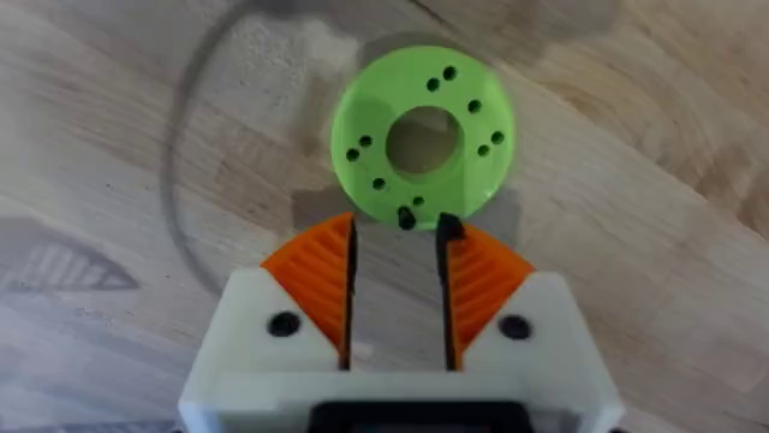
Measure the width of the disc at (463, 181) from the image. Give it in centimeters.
About 8.6 centimeters across.
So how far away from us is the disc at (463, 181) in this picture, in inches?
8.4 inches.
